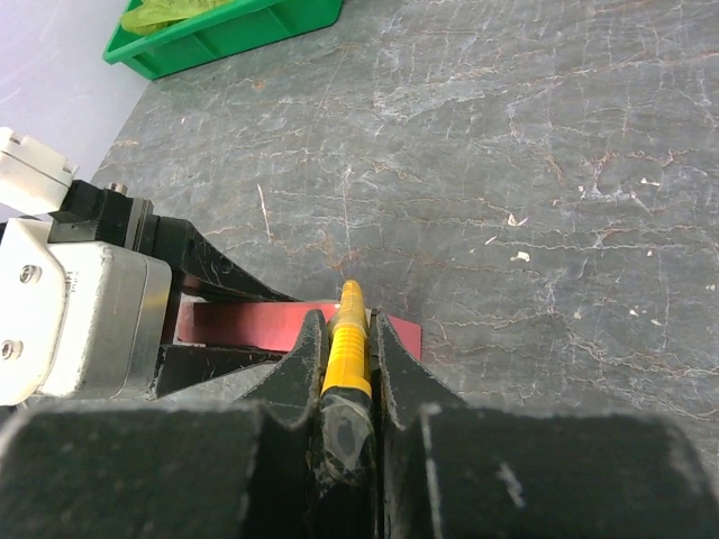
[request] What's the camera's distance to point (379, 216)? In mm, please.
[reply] Approximately 326 mm.
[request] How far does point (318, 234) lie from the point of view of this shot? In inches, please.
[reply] The depth is 13.8 in.
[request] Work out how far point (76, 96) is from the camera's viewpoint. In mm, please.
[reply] 632 mm, roughly.
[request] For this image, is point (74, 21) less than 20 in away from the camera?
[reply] No.
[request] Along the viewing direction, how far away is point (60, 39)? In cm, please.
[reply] 59.7 cm or so.
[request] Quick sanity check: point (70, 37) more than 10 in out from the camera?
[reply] Yes.
